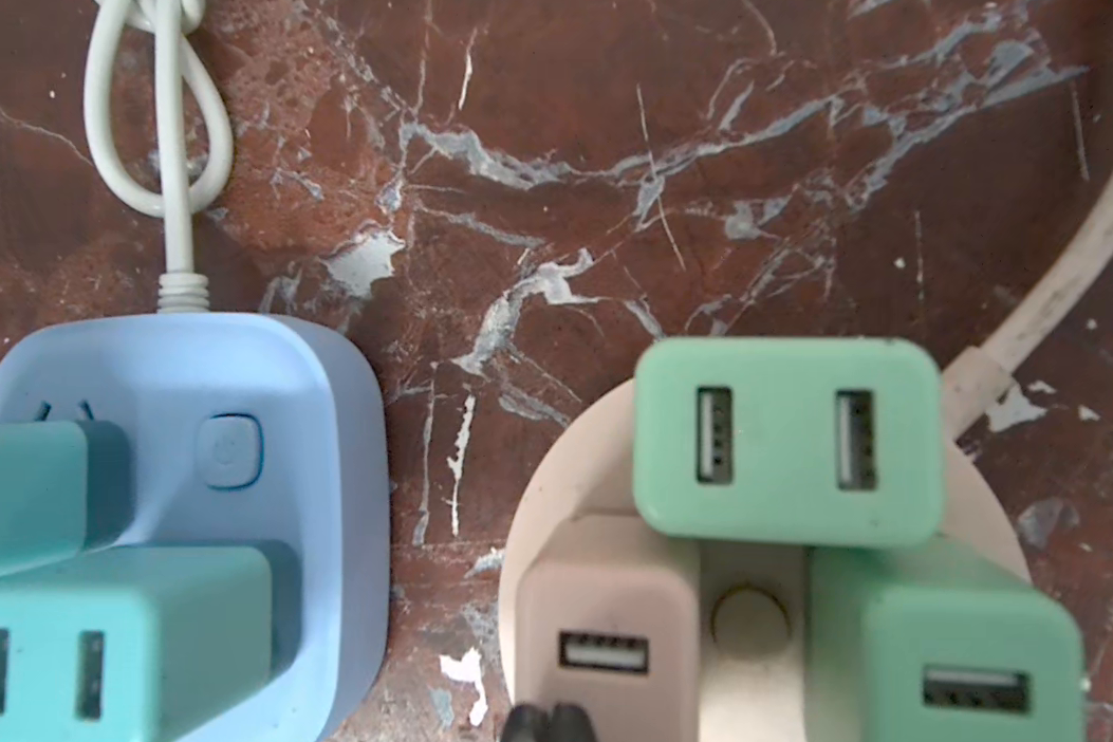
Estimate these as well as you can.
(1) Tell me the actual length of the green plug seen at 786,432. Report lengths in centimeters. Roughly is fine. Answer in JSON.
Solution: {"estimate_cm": 4}
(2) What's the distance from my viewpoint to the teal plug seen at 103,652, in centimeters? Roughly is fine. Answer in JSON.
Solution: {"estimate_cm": 11}
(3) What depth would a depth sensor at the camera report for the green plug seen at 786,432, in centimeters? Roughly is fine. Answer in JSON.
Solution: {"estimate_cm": 10}
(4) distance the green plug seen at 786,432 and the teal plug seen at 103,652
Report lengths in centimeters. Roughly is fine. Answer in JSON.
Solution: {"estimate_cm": 11}
